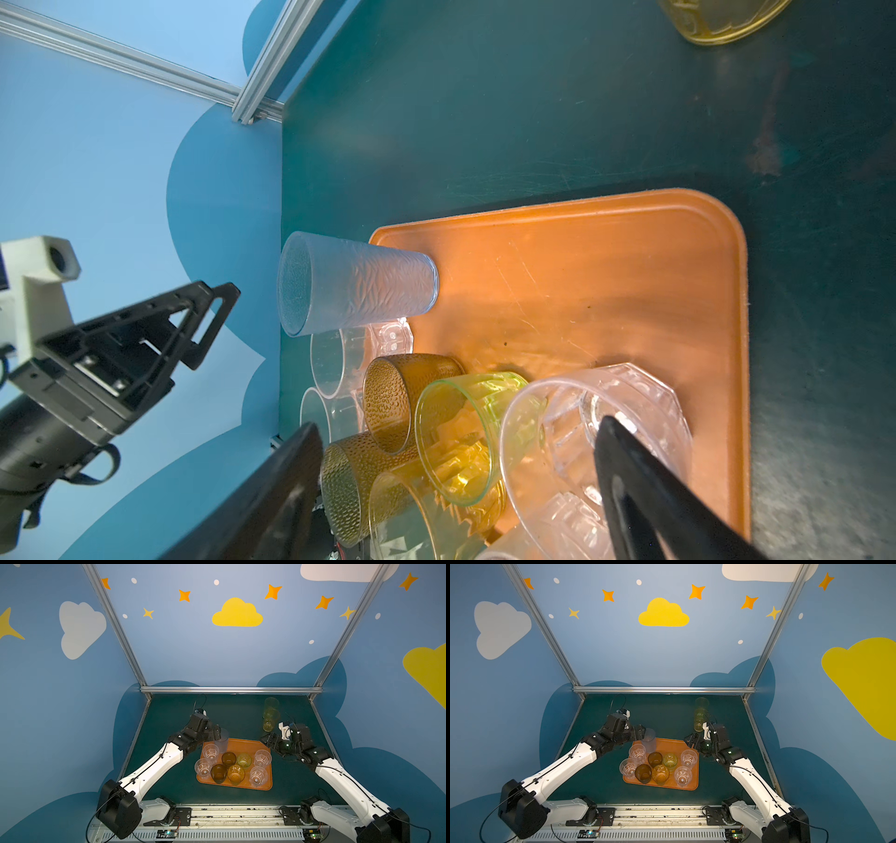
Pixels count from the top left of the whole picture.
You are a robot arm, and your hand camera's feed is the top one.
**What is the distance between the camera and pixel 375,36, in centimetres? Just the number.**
47.2

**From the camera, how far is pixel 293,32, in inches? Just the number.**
19.9

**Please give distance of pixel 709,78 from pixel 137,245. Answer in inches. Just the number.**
33.5

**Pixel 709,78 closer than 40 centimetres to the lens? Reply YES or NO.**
YES

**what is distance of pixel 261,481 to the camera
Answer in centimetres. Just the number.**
7.0

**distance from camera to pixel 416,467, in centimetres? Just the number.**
24.1

